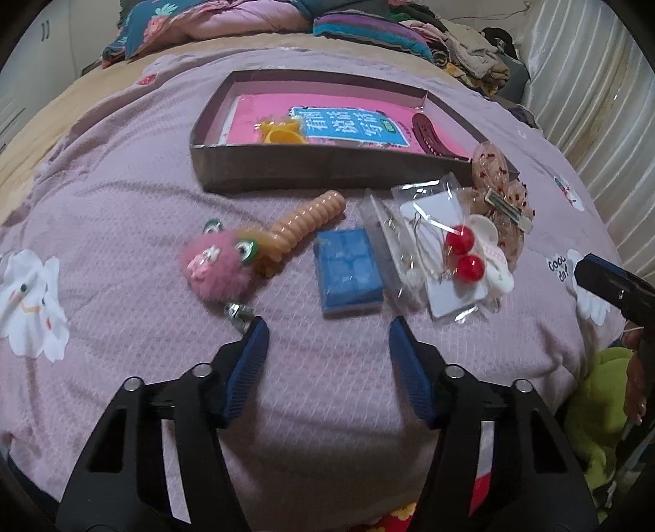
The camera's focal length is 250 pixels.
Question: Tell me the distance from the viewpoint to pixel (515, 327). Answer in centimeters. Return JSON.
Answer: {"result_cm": 14.0}

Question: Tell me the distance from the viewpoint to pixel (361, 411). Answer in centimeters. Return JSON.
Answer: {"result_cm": 10.2}

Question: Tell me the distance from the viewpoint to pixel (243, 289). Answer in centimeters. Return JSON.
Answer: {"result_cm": 12.4}

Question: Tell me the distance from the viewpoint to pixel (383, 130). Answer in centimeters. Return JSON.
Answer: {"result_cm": 25.2}

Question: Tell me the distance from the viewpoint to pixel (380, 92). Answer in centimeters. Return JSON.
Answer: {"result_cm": 31.6}

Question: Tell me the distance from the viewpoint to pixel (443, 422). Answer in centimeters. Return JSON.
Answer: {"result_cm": 6.0}

